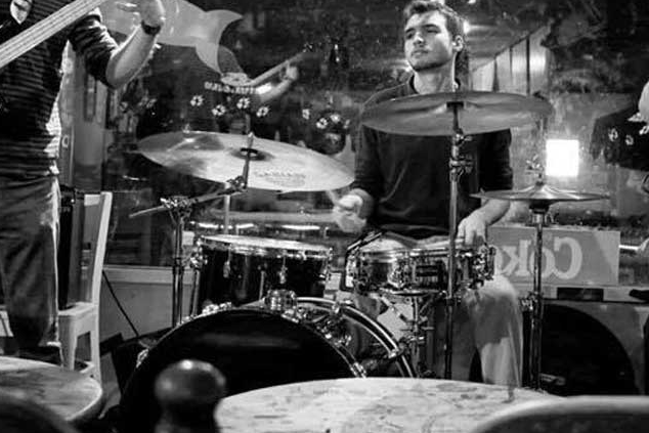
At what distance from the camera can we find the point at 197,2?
5.22 meters

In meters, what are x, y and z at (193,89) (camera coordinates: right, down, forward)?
(-0.68, -0.67, 5.25)

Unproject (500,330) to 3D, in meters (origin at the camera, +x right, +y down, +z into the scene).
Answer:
(0.68, 0.44, 3.84)

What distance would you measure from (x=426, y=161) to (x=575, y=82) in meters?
1.16

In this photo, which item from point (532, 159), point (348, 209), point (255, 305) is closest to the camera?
point (255, 305)

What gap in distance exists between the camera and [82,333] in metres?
4.58

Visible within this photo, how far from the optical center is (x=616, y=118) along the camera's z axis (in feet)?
16.2

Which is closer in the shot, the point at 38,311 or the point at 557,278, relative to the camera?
the point at 38,311

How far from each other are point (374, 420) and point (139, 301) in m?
3.75

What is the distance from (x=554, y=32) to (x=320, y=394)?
11.7 feet

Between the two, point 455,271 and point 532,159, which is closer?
point 455,271

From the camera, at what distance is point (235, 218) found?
519 centimetres

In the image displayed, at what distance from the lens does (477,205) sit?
170 inches

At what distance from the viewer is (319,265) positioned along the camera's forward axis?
11.7 ft

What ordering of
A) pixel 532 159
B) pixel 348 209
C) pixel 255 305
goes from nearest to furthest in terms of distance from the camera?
pixel 255 305 < pixel 348 209 < pixel 532 159

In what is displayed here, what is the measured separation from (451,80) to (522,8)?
0.88 metres

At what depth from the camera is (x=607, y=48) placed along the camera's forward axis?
194 inches

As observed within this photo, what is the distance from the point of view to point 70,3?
353cm

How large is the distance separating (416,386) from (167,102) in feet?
11.7

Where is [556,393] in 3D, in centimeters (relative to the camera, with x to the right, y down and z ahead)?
(103, 79, 438)

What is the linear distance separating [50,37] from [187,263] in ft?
5.28

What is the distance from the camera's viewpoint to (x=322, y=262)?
357cm

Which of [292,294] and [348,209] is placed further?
[348,209]
